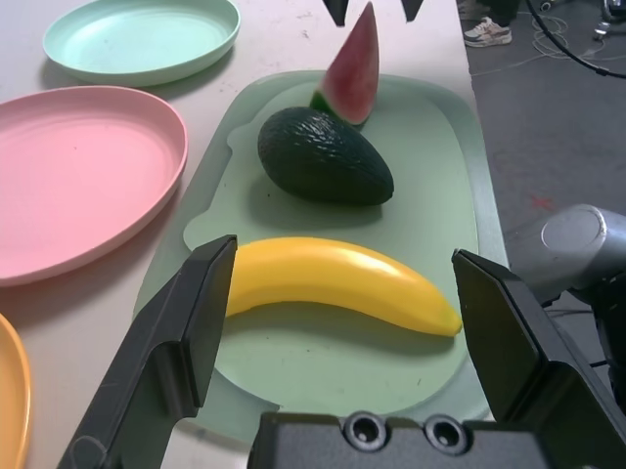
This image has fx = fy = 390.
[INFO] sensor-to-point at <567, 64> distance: 169.3 cm.
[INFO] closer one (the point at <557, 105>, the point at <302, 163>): The point at <302, 163>.
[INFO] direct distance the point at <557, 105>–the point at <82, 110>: 173.4 cm.
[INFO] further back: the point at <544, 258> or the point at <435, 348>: The point at <544, 258>.
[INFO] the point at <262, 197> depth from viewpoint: 25.2 cm.
